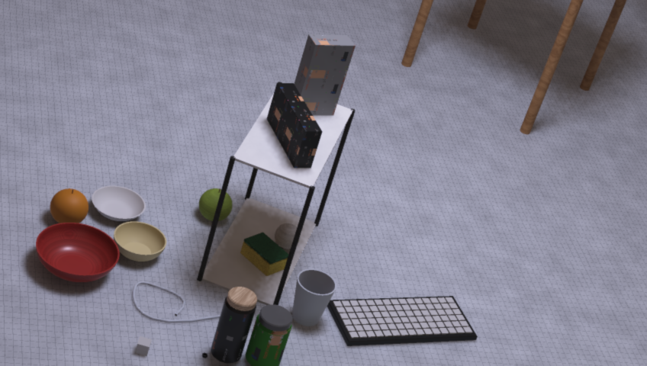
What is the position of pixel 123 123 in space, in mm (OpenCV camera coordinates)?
(-464, -137, 3491)

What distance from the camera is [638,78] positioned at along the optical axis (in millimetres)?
4383

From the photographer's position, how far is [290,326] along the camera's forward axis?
9.471 feet

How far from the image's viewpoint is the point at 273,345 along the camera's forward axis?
287.5cm

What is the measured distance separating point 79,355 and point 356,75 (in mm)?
1406

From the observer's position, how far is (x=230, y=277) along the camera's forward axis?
3.12 meters

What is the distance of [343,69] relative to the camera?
121.48 inches

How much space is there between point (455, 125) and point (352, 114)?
0.75 meters

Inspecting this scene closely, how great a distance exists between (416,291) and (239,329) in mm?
540

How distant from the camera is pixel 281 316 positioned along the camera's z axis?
2879mm

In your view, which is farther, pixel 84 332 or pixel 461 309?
pixel 461 309

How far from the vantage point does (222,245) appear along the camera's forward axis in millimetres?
3203

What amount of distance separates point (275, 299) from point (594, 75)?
5.008 ft

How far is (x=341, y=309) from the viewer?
3111mm

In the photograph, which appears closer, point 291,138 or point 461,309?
point 291,138

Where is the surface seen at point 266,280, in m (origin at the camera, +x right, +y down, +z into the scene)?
(-0.119, 0.203, 3.144)

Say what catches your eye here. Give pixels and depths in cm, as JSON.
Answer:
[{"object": "keyboard", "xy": [400, 320], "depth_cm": 313.6}]
